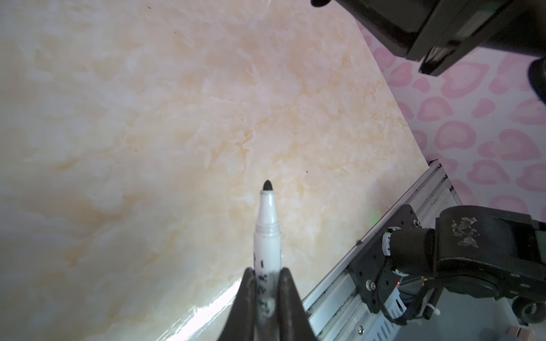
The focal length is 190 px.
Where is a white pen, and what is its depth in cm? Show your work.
Position in the image: (268, 228)
Endpoints: (254, 260), (280, 260)
Size in pixels = 280 - 254 = 26 px
Physical size: about 1.2 cm
Distance from the camera = focal length * physical size / size in pixels = 190 * 1.2 / 26 = 8.8 cm
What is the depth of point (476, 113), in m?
0.416
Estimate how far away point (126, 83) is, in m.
0.210
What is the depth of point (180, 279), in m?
0.185
